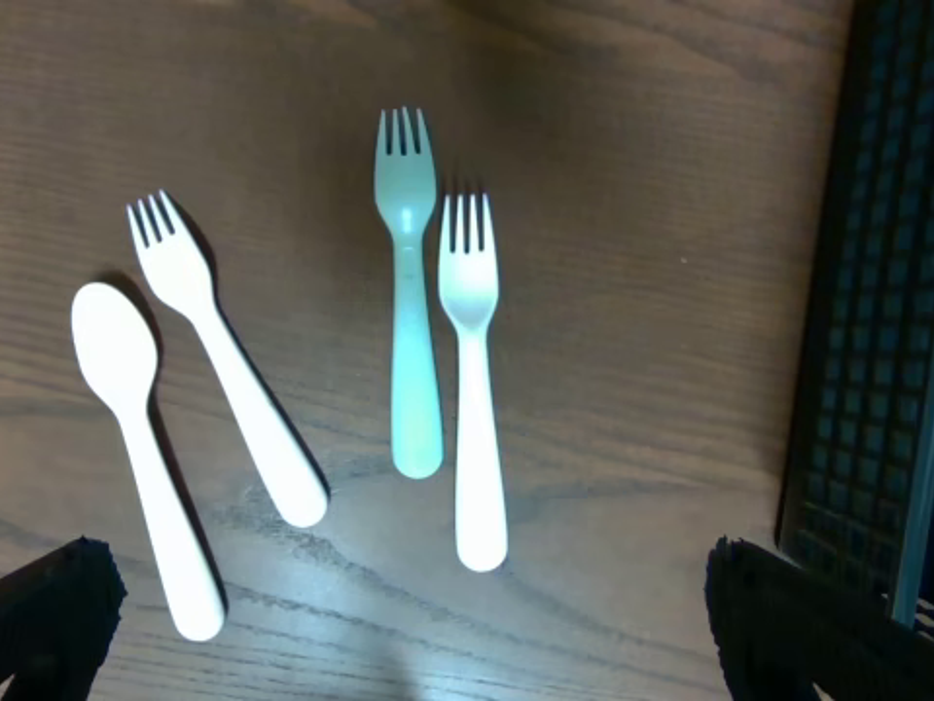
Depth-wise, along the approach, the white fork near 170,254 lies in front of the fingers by 18.9 centimetres.
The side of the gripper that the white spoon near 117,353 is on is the left.
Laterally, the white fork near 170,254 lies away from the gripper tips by 10.0 centimetres to the left.
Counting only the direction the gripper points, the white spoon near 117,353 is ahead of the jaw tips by 17.2 centimetres.
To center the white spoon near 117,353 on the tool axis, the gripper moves 12.4 centimetres to the left and 4.8 centimetres down.
